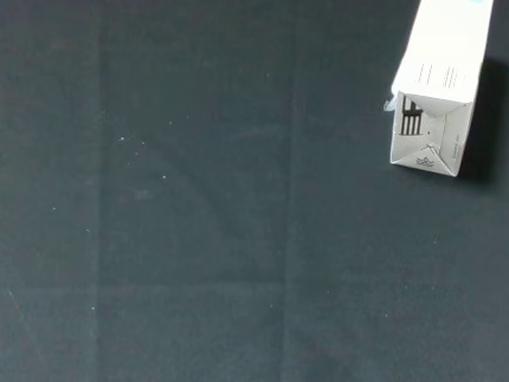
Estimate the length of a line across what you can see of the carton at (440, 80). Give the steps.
Real span: about 4.5 cm
Endpoints: (396, 71), (477, 88)
Apparent span = sqrt((477 - 396)^2 + (88 - 71)^2) = 83 px
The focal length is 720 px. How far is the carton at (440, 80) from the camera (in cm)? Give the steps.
Distance from the camera = focal length * real span / apparent span = 720 * 4.5 / 83 = 39.0 cm
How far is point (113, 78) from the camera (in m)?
0.48
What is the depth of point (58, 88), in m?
0.47
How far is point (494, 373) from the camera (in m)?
0.37
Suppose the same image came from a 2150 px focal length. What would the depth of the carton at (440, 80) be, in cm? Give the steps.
Distance from the camera = focal length * real span / apparent span = 2150 * 4.5 / 83 = 116.6 cm
